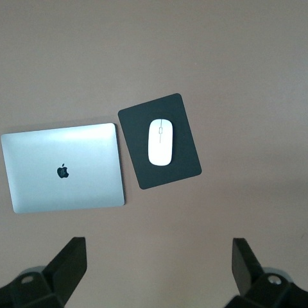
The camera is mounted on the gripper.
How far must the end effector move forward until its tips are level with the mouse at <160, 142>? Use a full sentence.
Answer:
The along-axis distance from the fingertips to the mouse at <160, 142> works out to 442 millimeters.
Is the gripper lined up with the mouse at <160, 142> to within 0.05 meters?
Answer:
No.
